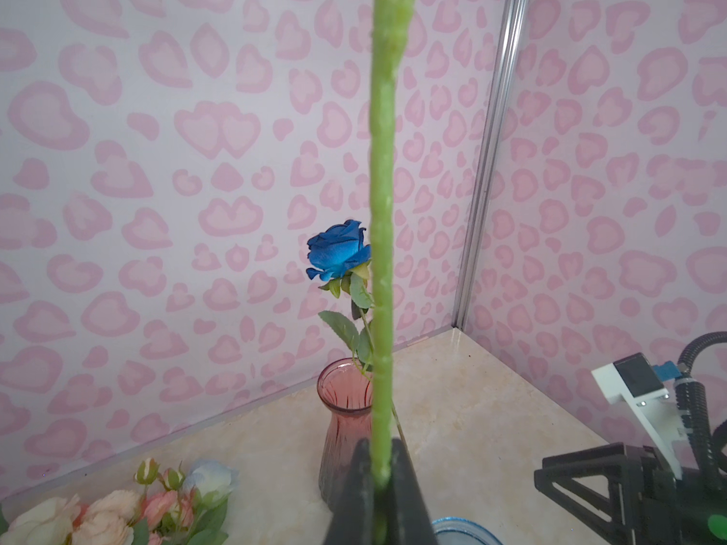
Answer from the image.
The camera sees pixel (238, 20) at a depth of 48.1 centimeters.
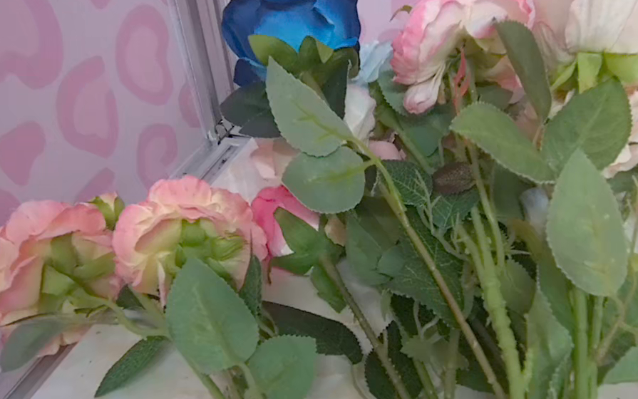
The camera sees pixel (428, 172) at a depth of 27.2 centimeters.
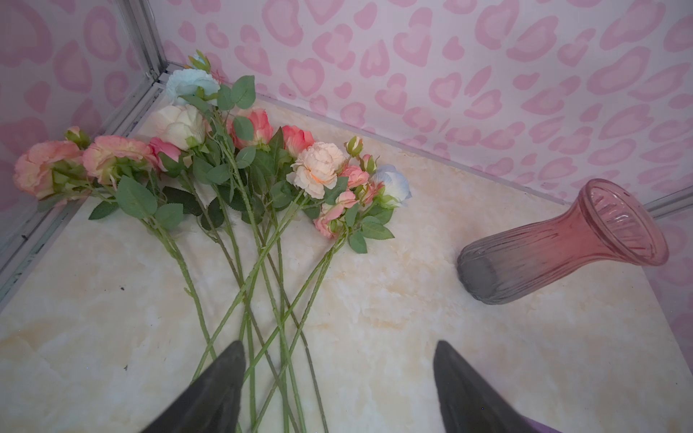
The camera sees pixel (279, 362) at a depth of 30.3 centimeters.
